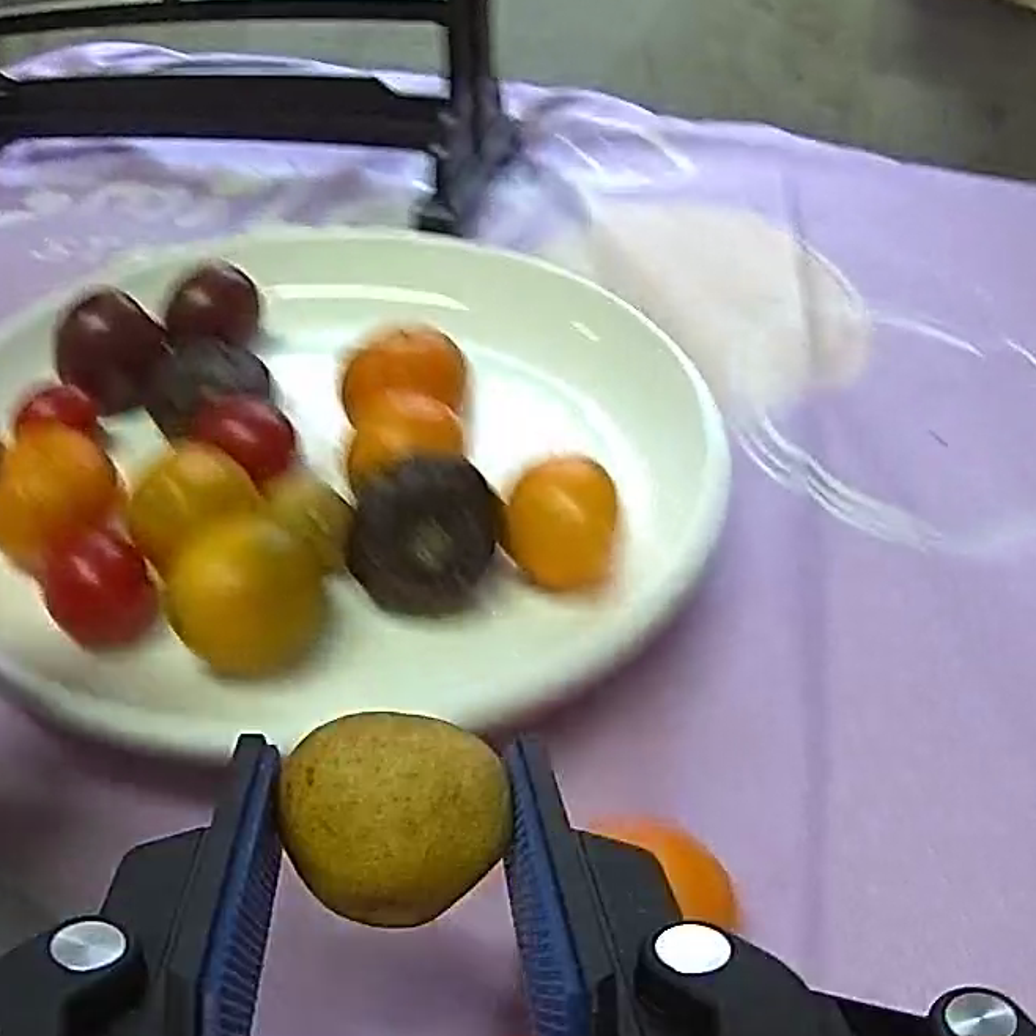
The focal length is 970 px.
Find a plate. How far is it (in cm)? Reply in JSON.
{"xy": [575, 367], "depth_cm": 34.1}
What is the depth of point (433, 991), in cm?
19.1
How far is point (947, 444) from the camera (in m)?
0.309
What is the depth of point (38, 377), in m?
0.342
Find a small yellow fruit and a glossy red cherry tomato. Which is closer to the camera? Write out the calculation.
Small yellow fruit: at (391, 800), depth ≈ 10.5 cm
Glossy red cherry tomato: at (103, 594), depth ≈ 24.3 cm
Comparison: 10.5 < 24.3
Closer to the camera: small yellow fruit
